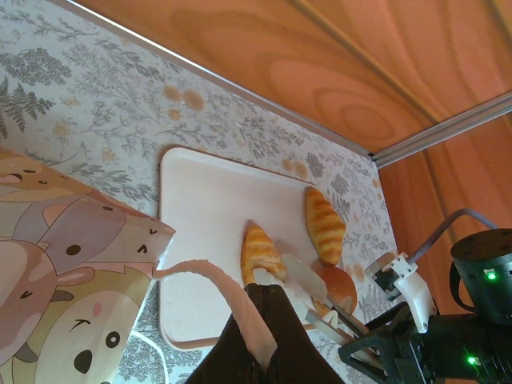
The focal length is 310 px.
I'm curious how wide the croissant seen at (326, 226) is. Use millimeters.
66

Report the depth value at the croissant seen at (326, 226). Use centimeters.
57.3

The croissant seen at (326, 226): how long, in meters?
0.149

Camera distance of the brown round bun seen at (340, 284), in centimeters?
53.1

